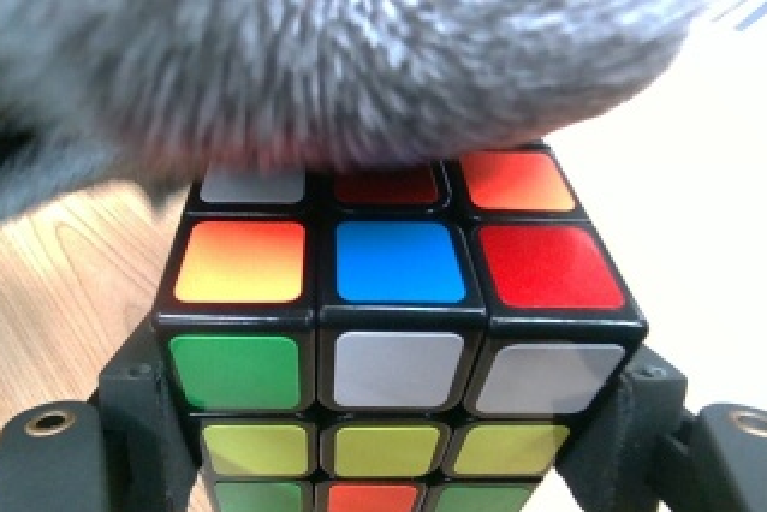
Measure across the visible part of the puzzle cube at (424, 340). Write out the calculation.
Physical span ≈ 6.1 cm
Edges: (170, 362), (644, 322)
Span in pixels = √((644 − 170)² + (362 − 322)²) = 476 px
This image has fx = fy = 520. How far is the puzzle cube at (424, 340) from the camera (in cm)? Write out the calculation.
Distance = focal length × physical span / span in pixels = 520 × 6.1 / 476 = 6.7 cm
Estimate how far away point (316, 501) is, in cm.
9.3
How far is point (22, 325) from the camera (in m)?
0.187
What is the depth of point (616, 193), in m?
0.252
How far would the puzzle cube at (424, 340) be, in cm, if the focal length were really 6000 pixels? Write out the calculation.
Distance = focal length × physical span / span in pixels = 6000 × 6.1 / 476 = 76.9 cm
